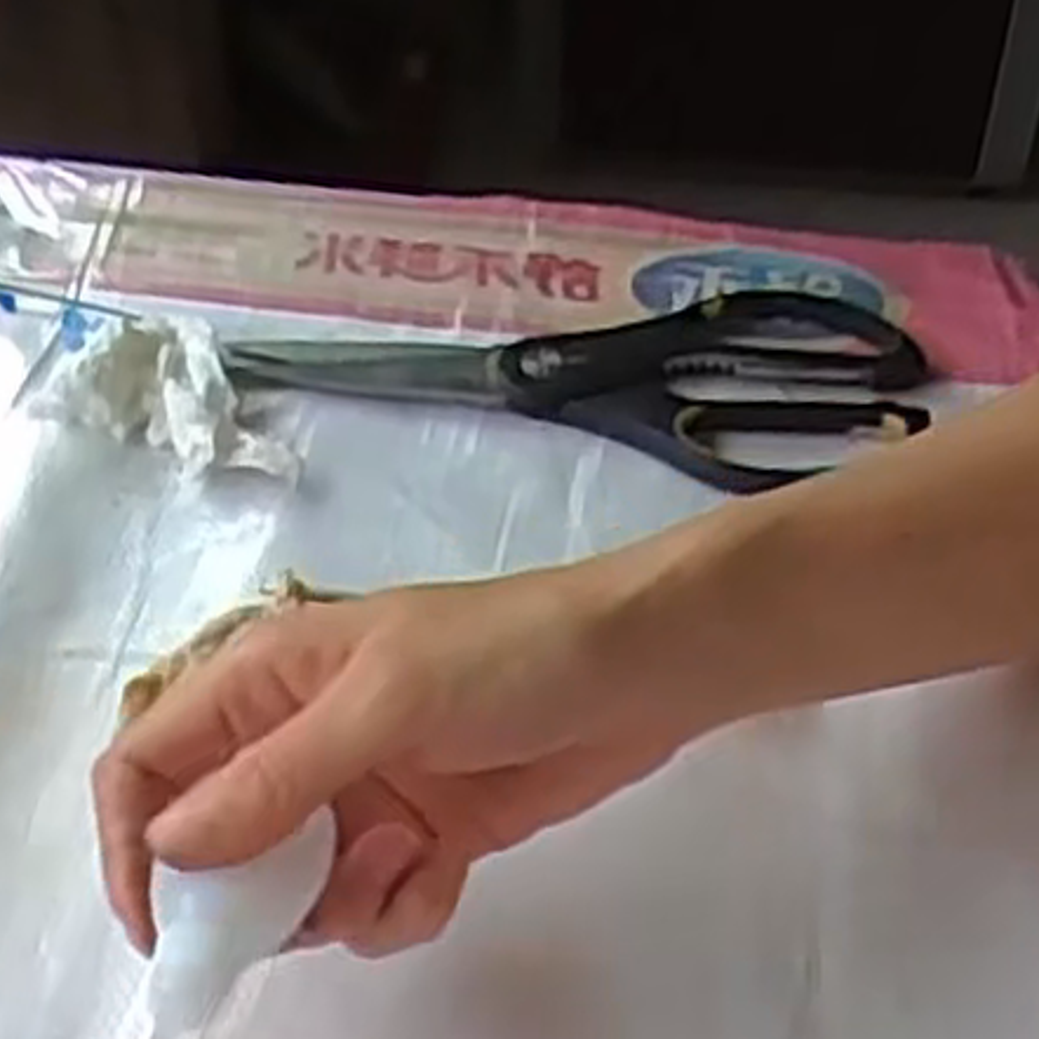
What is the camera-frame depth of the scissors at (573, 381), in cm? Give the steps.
Edges: (230, 381), (930, 381)
Actual size parallel to the image plane ≈ 22.4 cm
Size in pixels = 930 − 230 = 700 px
Focal length ≈ 1730 px
Depth = focal length × actual size / size in pixels = 1730 × 22.4 / 700 = 55.4 cm
